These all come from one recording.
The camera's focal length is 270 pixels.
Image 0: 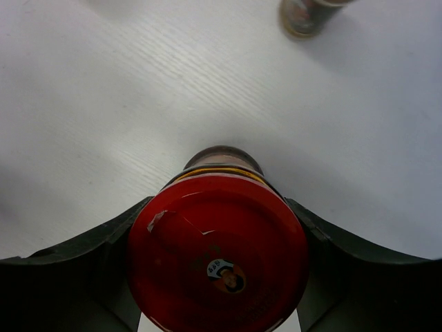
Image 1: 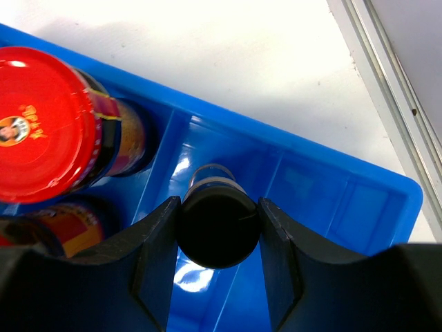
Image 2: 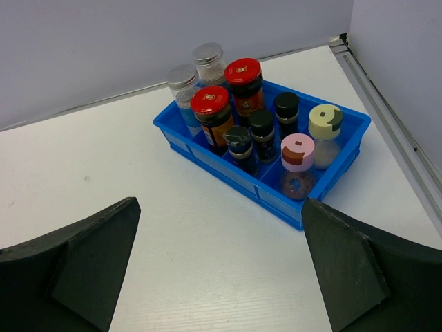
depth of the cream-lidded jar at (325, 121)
Approx. 396mm
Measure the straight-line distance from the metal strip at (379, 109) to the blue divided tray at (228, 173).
Approx. 342mm
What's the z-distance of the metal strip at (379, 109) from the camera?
Approx. 541mm
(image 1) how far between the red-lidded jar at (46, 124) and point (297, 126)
Approx. 202mm
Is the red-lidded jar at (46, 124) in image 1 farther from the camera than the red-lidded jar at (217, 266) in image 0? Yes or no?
Yes
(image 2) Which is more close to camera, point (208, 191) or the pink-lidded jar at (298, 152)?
The pink-lidded jar at (298, 152)
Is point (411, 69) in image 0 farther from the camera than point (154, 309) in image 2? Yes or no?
No
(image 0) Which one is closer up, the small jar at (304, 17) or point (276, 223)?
Point (276, 223)
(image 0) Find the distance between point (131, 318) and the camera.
Approx. 107mm
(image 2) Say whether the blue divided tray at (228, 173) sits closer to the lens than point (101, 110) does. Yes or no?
Yes
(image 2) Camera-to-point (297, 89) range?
Approx. 610mm
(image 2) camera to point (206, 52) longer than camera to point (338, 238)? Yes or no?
Yes
